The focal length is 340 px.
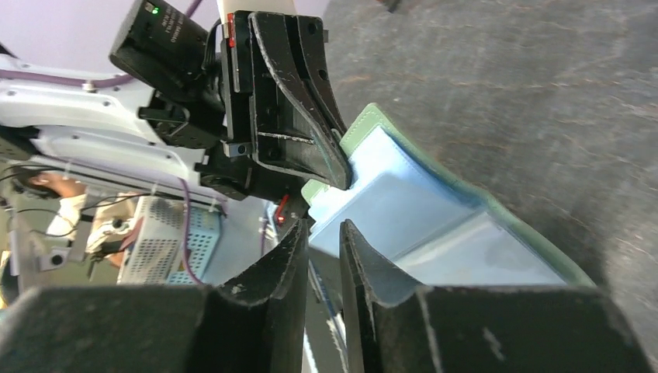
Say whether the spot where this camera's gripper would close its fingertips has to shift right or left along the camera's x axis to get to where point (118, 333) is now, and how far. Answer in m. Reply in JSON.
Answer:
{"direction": "left", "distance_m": 0.018}

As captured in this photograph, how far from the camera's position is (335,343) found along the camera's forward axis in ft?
1.152

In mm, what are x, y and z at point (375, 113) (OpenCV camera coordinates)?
(25, -37, 170)

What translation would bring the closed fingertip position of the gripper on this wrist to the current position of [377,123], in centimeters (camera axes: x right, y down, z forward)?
(2.7, -4.9, 2.1)

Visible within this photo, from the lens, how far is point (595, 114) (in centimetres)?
20.3

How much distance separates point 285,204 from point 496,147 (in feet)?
1.142

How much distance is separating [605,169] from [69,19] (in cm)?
79.6

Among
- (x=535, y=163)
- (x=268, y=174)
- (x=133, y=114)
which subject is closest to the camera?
(x=535, y=163)

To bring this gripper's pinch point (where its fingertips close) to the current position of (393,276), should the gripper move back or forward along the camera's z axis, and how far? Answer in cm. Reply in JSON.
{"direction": "back", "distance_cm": 6.5}

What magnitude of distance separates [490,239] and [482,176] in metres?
0.096

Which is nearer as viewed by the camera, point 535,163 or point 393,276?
point 393,276

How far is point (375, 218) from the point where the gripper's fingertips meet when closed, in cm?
5.4

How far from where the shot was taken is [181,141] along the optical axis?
13.87 inches

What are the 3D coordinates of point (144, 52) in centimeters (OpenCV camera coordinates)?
(-14.1, -10.4, 25.7)

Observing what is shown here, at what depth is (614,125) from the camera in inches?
7.60

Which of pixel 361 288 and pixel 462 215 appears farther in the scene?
pixel 462 215

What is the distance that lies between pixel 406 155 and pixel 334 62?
42.6cm

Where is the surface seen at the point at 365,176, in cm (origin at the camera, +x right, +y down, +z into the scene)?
(2.1, -0.6, 18.5)

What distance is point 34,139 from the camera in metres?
0.397

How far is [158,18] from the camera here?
0.252 m

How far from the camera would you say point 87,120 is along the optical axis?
34.7 centimetres

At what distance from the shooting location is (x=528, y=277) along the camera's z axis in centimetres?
18.8

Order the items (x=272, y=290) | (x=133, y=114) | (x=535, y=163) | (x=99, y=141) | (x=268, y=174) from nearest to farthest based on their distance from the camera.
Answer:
1. (x=272, y=290)
2. (x=535, y=163)
3. (x=133, y=114)
4. (x=99, y=141)
5. (x=268, y=174)

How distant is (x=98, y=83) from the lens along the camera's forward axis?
1.098ft

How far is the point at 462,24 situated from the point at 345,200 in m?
0.237

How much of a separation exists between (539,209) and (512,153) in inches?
1.86

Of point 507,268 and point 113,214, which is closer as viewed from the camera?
point 507,268
